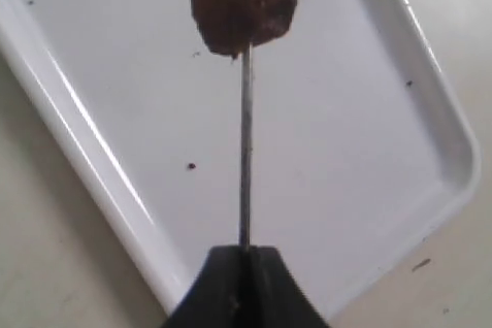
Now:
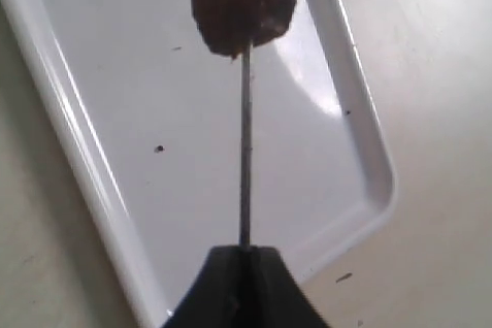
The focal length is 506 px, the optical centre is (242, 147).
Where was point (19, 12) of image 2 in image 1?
[15, 51]
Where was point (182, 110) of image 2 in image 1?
[208, 118]
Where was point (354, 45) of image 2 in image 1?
[408, 5]
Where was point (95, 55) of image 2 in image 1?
[104, 77]
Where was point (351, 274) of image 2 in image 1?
[429, 260]
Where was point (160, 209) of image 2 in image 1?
[198, 228]
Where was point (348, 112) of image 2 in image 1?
[409, 83]
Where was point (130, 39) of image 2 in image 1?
[140, 52]
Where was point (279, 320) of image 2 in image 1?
on the gripper
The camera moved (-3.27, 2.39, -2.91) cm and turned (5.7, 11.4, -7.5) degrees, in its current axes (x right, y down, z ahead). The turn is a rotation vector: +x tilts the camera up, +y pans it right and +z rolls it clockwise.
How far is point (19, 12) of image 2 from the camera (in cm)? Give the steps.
Match in image 1: (15, 51)
Lens distortion: small
Without the rotation = (15, 51) rotated by (-5.7, -11.4, 7.5) degrees = (-100, 56)
Parallax in x = -100 - 19 = -119 px
Pixels from centre = -100 - 242 = -342 px
Depth = (focal length * move right - pixels from centre * move ahead) / parallax = (506 * (-3.27) - (-342) * (-2.91)) / (-119) = (-1654.62 - 995.22) / (-119) = -2649.84 / (-119) = 22.3 cm
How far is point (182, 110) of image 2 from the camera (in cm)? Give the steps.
Match in image 1: (208, 118)
Lens distortion: small
Without the rotation = (208, 118) rotated by (-5.7, -11.4, 7.5) degrees = (105, 157)
Parallax in x = 105 - 182 = -77 px
Pixels from centre = 105 - 242 = -137 px
Depth = (focal length * move right - pixels from centre * move ahead) / parallax = (506 * (-3.27) - (-137) * (-2.91)) / (-77) = (-1654.62 - 398.67) / (-77) = -2053.29 / (-77) = 26.7 cm
